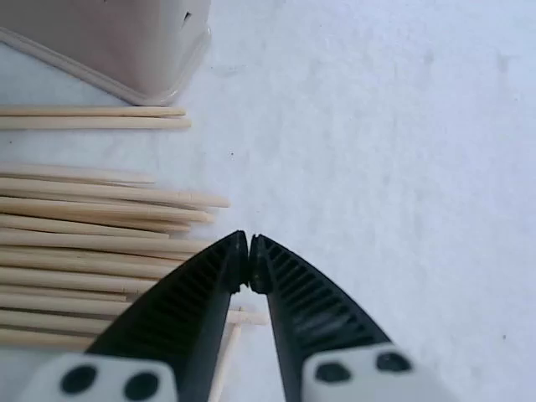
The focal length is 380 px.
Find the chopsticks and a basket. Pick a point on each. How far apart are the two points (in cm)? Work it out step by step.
Chopsticks: pixel (93, 243), depth ≈ 15.9 cm
Basket: pixel (126, 46), depth ≈ 16.1 cm
Difference across the image ≈ 8.4 cm
Depth difference = 16.1 - 15.9 = 0.2 cm
Distance = sqrt(difference across the image^2 + depth difference^2) = sqrt(8.4^2 + 0.2^2) = 8.4 cm
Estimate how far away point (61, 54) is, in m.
0.182
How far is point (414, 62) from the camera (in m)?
0.245
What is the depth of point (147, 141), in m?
0.184
